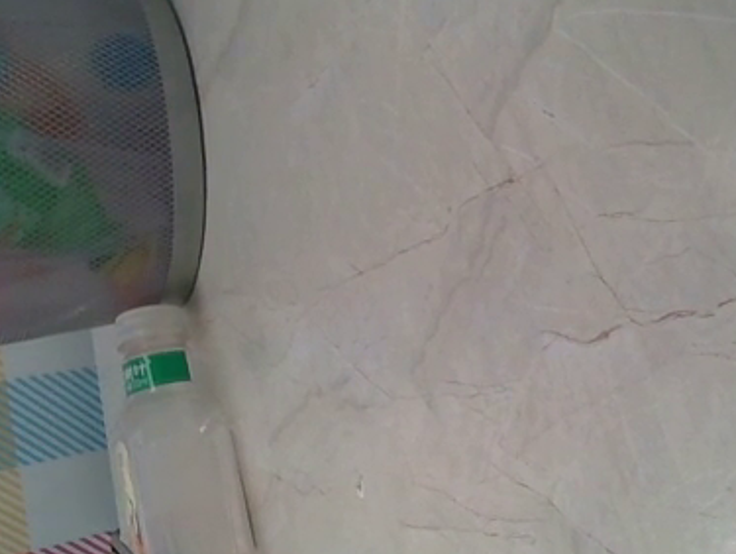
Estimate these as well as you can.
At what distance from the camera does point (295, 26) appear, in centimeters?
32.9 centimeters

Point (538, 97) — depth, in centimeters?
20.9 centimeters

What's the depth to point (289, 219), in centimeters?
35.3 centimeters

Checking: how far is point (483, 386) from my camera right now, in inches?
9.5 inches

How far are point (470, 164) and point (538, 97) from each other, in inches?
1.4 inches

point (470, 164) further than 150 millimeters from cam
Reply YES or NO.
YES

